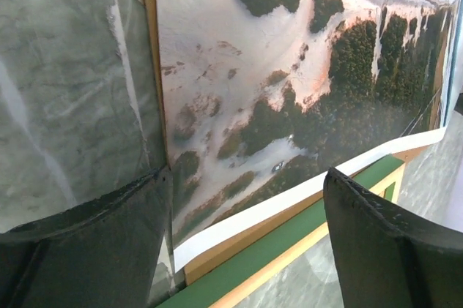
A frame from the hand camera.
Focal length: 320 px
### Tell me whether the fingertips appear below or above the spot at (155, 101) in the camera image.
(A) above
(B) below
(B)

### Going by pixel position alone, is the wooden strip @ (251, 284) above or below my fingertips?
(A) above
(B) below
(B)

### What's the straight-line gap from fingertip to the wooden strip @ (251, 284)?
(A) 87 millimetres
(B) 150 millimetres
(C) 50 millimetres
(A)

